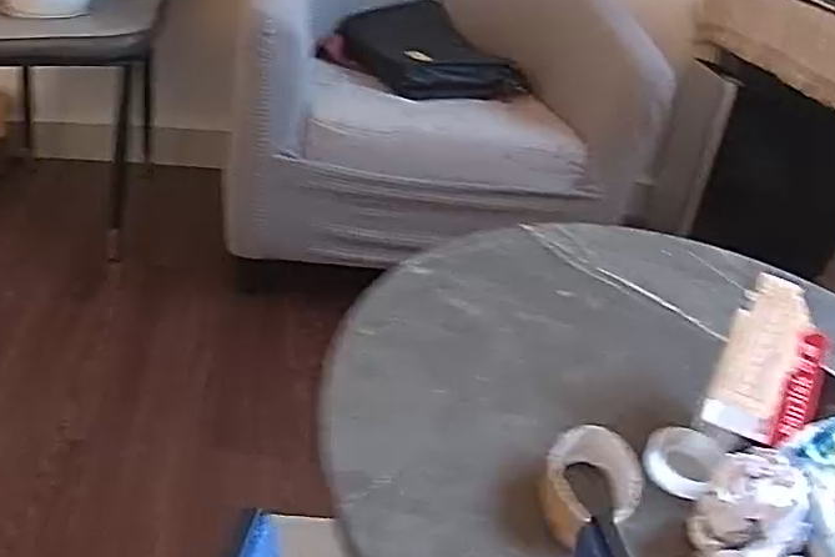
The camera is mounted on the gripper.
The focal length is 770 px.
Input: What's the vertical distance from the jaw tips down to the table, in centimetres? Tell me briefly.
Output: I'd estimate 12.9 cm.
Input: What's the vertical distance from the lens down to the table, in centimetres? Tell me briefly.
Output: The camera is at 23.1 cm.
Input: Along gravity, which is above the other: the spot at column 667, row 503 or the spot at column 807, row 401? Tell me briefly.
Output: The spot at column 807, row 401 is higher.
